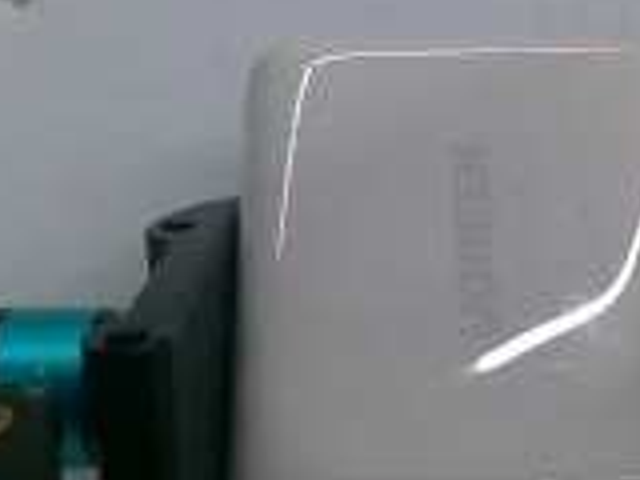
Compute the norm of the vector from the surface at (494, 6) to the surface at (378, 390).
The distance is about 7.6cm.

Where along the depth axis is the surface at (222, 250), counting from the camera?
Roughly 8.6cm.

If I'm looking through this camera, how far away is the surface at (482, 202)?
Roughly 8.2cm.

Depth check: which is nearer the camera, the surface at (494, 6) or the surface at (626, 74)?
That's the surface at (626, 74).

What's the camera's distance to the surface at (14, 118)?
I'd say 12.7cm.

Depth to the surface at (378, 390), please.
Close to 7.7cm.

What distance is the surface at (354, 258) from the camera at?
Estimated at 8.1cm.

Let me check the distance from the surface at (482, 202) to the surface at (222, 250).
2.6cm

